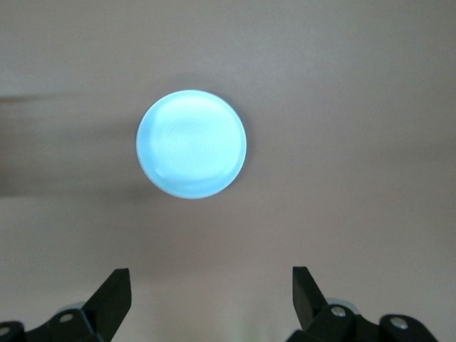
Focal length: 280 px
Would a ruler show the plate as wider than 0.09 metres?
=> yep
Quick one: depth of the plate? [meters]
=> Depth: 0.479 metres.
